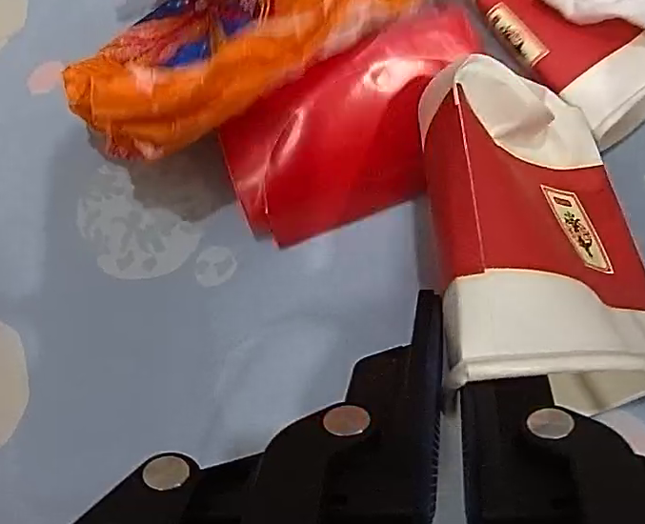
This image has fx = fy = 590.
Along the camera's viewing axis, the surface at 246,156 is 17 cm out.
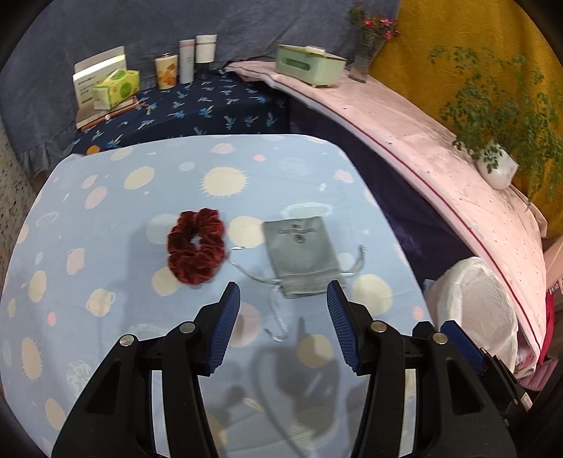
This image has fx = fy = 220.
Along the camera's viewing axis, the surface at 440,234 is 49 cm out.
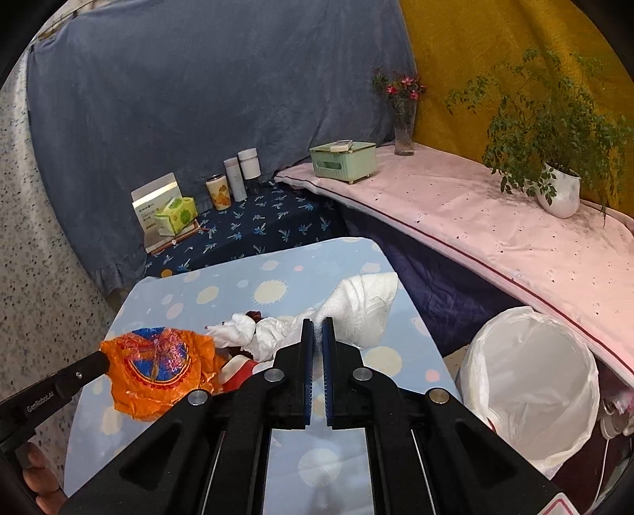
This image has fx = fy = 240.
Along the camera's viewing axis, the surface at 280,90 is 84 cm out.
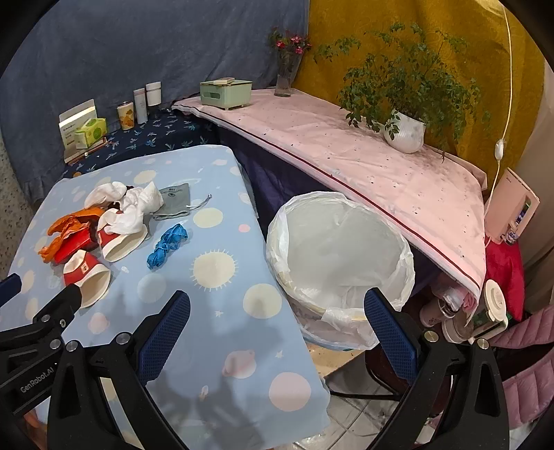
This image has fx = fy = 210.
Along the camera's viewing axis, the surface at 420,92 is 44 cm out.
